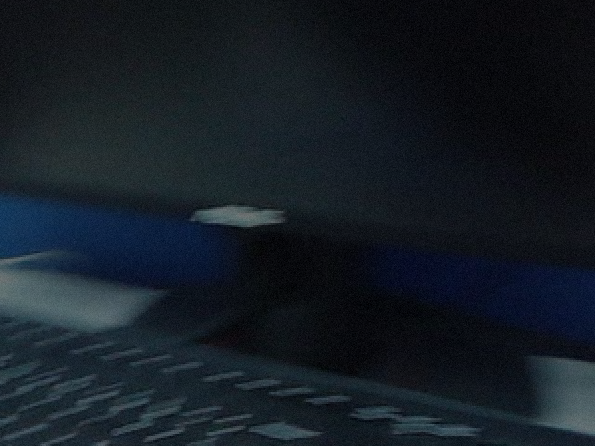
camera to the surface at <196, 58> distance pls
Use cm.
34.9
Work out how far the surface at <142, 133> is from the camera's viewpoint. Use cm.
37.8
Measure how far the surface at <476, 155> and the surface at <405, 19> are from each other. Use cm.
5.8
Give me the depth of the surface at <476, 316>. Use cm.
52.7
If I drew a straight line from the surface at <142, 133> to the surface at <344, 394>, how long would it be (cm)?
16.2
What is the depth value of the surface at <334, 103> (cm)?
33.7
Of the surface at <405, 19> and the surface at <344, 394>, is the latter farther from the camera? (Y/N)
Y
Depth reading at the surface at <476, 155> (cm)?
32.6
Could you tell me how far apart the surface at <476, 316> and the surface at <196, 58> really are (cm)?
26.6
